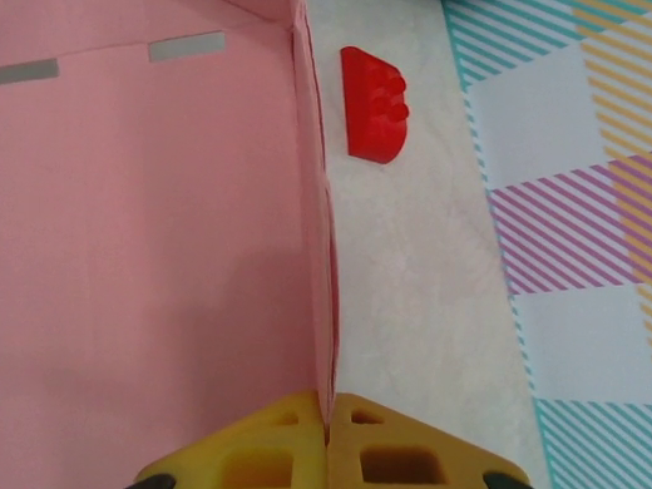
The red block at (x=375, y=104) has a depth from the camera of 270 mm.
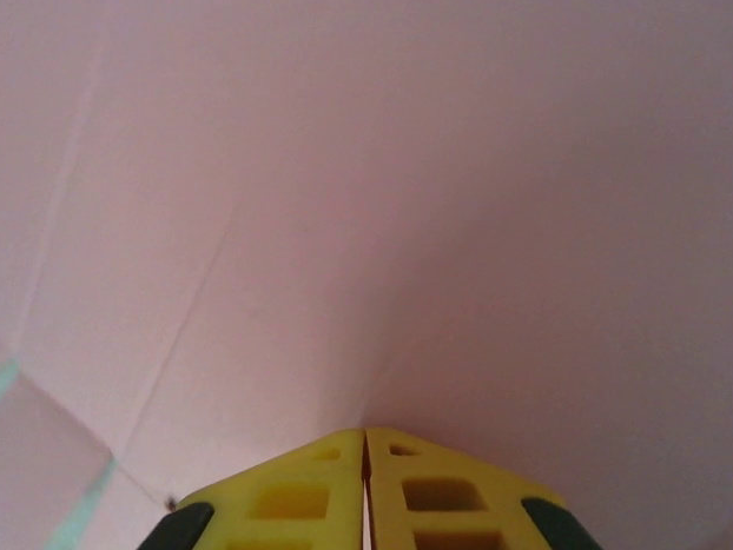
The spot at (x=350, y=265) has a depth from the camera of 85 mm.
